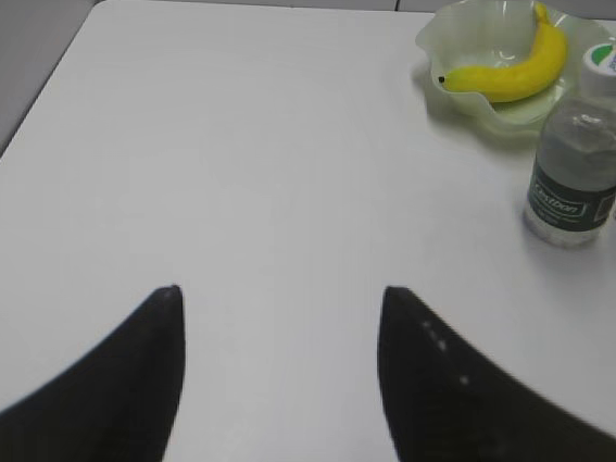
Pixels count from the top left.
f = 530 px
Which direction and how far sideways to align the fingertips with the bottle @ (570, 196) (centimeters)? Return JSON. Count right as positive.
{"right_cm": 22.1}
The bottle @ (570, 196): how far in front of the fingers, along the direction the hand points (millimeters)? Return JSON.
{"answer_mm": 274}
